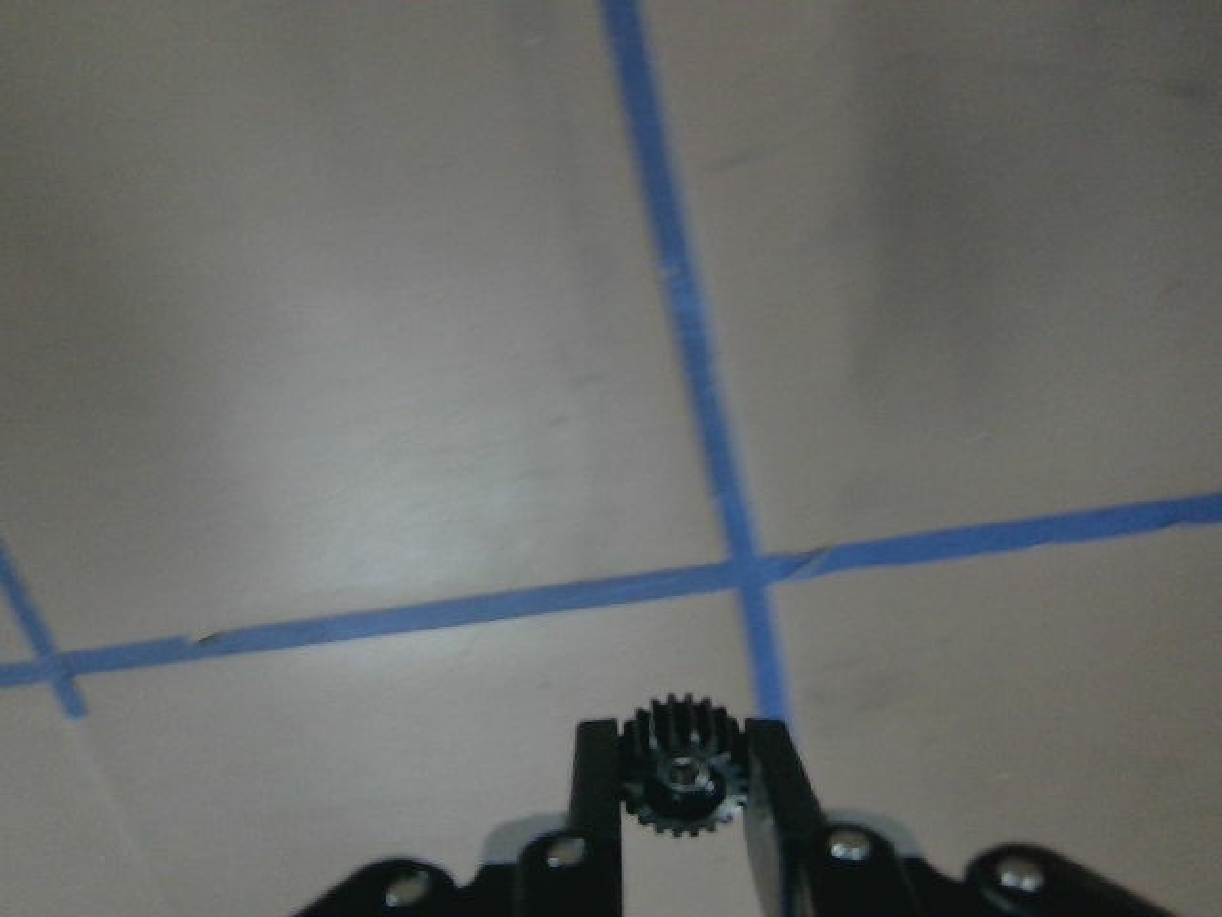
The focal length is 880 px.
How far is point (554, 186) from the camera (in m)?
0.24
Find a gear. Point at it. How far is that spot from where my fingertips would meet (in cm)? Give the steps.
Where the fingertips would meet: at (682, 784), depth ≈ 16.0 cm
Gear: at (680, 746), depth ≈ 15.7 cm
Forward = object depth - fingertip depth = 15.7 - 16.0 = -0.3 cm
Right of the fingertips ≈ 0.0 cm
Down from the fingertips ≈ -0.8 cm
Straight-line distance = sqrt(forward^2 + right^2 + down^2) = sqrt((-0.3)^2 + 0.0^2 + (-0.8)^2) = 0.9 cm
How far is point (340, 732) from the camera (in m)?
0.31
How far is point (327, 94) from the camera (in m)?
0.23
